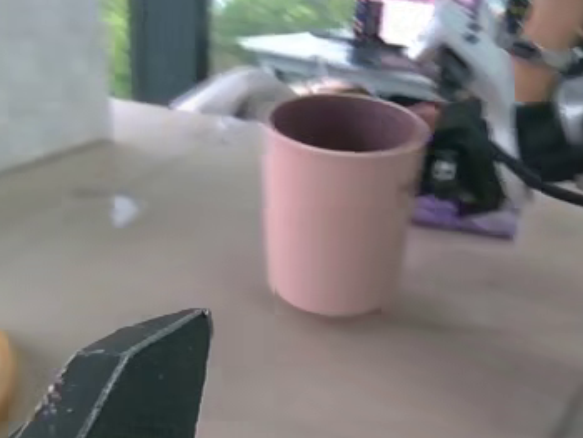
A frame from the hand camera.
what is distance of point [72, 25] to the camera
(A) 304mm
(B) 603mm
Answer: (B) 603mm
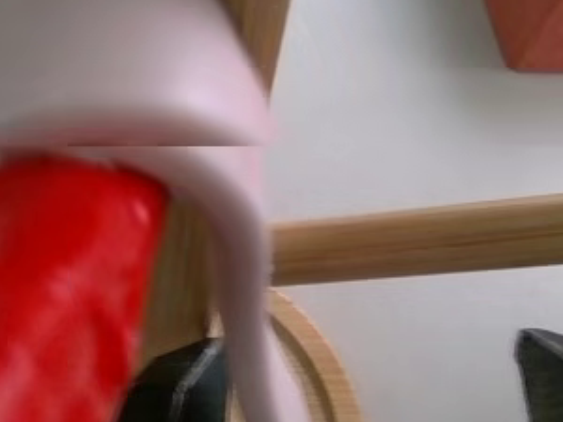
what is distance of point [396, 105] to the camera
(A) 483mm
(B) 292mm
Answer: (B) 292mm
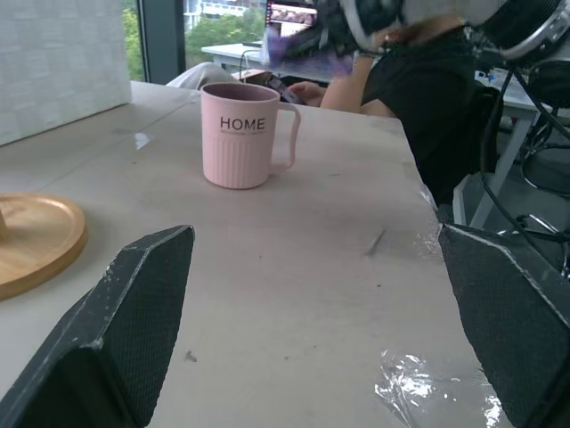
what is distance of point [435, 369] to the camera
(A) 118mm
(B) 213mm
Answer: (B) 213mm
